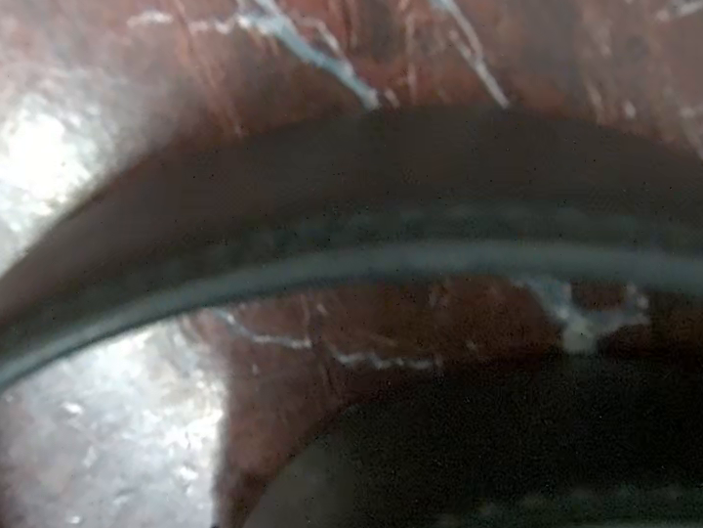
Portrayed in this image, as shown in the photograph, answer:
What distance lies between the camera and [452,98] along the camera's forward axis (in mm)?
76

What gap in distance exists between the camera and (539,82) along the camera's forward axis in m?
0.076

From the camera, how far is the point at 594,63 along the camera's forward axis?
0.075 meters

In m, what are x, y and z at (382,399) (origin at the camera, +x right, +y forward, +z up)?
(0.003, 0.092, -0.017)

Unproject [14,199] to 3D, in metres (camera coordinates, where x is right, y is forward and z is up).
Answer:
(-0.044, 0.078, 0.008)

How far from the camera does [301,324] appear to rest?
0.288 ft

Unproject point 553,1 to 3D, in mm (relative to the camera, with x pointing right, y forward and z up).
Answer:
(21, 72, 26)

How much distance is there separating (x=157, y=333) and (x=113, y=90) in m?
0.032

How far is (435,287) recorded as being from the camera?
86mm

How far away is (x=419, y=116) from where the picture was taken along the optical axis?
0.069 m

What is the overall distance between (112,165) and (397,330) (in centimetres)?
4.2

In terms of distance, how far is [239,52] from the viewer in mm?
72

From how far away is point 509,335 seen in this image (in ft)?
0.294

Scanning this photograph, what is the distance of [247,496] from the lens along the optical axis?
10.0 centimetres

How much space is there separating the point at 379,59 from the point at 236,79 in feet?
0.053

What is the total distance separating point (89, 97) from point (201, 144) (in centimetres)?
1.4

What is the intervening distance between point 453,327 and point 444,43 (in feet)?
0.111
